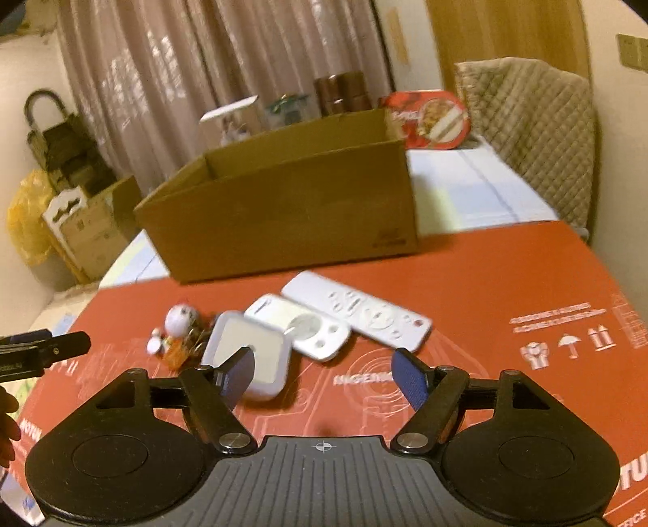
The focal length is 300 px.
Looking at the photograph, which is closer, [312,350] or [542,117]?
[312,350]

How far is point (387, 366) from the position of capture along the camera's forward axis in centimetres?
23.1

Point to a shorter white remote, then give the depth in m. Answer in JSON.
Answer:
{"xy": [300, 330], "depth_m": 0.264}

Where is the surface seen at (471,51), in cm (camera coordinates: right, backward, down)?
(35.1, -50.4, -54.4)

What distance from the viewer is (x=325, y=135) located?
0.44 metres

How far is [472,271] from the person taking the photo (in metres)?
0.29

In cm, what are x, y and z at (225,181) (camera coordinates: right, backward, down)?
(-10.1, -29.0, -10.2)

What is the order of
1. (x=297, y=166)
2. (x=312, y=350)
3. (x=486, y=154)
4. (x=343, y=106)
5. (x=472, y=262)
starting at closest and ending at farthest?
(x=312, y=350), (x=297, y=166), (x=472, y=262), (x=486, y=154), (x=343, y=106)

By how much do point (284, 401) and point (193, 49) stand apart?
5.545ft

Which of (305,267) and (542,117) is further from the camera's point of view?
(542,117)

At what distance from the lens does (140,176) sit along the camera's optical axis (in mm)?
1609

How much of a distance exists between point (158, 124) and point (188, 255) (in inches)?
61.28

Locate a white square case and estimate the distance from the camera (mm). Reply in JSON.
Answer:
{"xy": [269, 354], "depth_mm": 233}

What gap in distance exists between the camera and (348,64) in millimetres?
1200

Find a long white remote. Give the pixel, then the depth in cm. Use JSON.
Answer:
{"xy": [357, 314], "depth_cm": 26.3}

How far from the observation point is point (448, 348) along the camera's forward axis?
0.23 metres

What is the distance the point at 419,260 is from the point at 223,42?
5.045ft

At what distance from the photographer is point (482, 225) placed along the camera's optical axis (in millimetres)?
338

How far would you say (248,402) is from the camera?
0.767 ft

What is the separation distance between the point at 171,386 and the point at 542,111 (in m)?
0.86

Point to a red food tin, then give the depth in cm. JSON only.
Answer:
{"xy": [429, 118], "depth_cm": 53.5}
